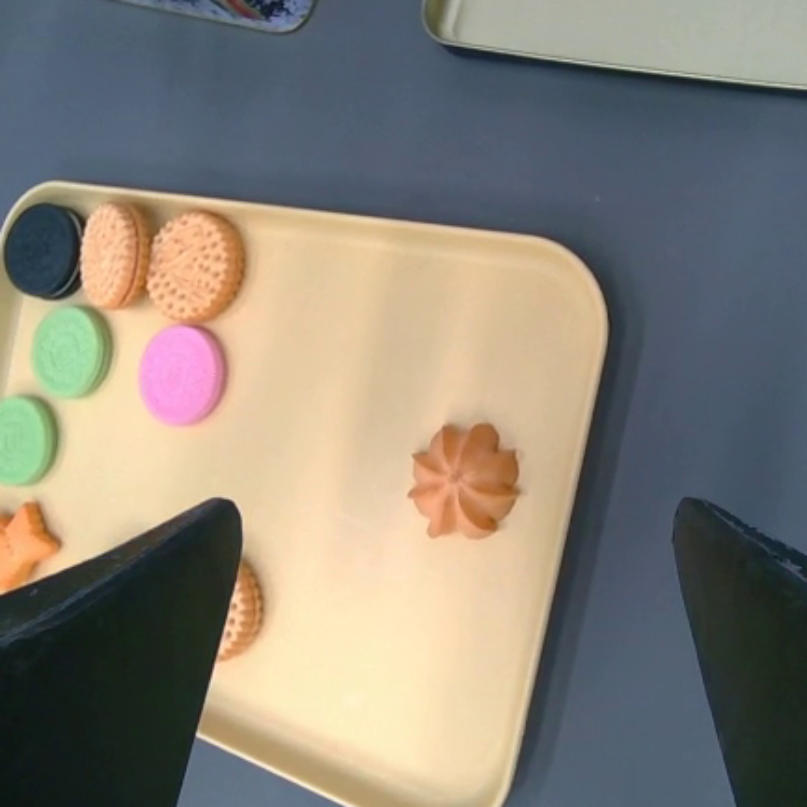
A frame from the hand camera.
(1) How far does the camera sit from the pink disc at (183, 373)? I need it in millimetres. Return JSON.
Solution: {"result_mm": 316}
(2) Please work out how wide the orange flower-shaped cookie at (465, 481) is. I need it in millimetres. Return JSON.
Solution: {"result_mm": 39}
(3) How far is the cookies at (196, 265) from me, looking through this camera? I need it in millimetres. Return JSON.
Solution: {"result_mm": 310}
(4) Along the viewing direction, how far away is the black disc at (45, 248)? I need it in millimetres. Return JSON.
Solution: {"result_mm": 343}
(5) Q: distance between the orange flower-shaped cookie at (465, 481) and the yellow tray at (362, 336)? I need it in millimetres. Return JSON.
Solution: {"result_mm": 75}
(6) Guess how far the yellow tray at (362, 336) is from the lens. I need it in millimetres. Return JSON.
Solution: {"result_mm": 293}
